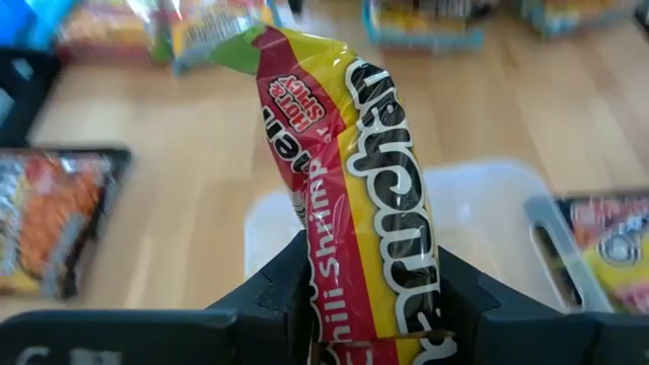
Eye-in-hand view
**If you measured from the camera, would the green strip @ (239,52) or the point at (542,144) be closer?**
the green strip @ (239,52)

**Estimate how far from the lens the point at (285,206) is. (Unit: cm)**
approximately 30.2 cm

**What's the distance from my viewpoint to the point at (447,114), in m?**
approximately 0.351 m

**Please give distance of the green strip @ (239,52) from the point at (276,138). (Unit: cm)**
approximately 2.2 cm

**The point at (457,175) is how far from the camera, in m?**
approximately 0.313 m

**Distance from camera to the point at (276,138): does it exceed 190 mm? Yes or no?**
no

